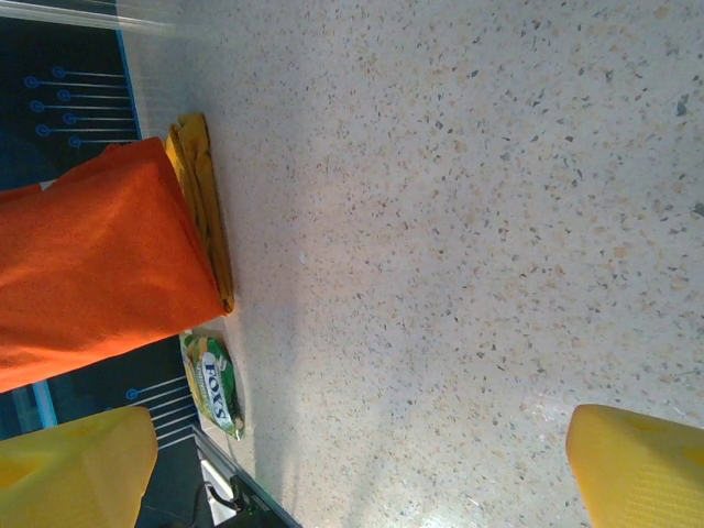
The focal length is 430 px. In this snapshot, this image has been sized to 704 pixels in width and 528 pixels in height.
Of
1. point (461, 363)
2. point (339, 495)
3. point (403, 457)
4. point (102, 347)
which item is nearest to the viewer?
point (461, 363)

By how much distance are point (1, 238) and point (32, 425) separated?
44.7 cm

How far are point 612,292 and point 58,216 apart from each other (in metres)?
0.411

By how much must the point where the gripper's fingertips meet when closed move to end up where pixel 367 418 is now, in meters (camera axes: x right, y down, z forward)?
(0.009, 0.072, 0.212)

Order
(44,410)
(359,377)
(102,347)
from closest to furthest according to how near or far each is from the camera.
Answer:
(359,377) < (102,347) < (44,410)

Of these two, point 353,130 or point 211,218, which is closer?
point 353,130

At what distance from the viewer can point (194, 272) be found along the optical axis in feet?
1.447

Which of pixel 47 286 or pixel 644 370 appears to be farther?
pixel 47 286

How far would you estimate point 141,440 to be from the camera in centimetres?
8.9

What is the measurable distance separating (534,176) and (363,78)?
0.393 feet

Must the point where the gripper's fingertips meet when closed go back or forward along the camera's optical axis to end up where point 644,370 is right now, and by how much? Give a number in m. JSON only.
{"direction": "forward", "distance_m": 0.060}

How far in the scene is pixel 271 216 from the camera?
1.207 ft

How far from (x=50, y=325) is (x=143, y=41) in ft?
1.352

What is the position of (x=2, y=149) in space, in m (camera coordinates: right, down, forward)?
(-0.522, -0.178, 0.634)

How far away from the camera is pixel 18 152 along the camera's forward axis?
64.5cm

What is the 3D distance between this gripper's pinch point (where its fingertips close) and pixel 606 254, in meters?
0.117

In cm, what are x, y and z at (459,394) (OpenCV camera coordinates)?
(5.6, 6.7, 22.9)

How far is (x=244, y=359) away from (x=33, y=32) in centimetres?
61.6

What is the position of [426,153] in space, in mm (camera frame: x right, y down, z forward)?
(36, -58, 216)

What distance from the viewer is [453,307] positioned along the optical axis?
0.220 meters

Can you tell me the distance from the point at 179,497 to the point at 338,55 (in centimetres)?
82.4

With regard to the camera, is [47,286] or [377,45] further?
[47,286]

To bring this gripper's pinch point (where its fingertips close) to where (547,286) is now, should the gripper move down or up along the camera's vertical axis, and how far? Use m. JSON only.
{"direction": "up", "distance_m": 0.027}

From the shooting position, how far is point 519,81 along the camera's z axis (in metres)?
0.169

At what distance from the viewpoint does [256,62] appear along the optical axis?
0.338m

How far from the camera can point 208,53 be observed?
0.410 meters

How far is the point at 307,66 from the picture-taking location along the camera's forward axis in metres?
0.284
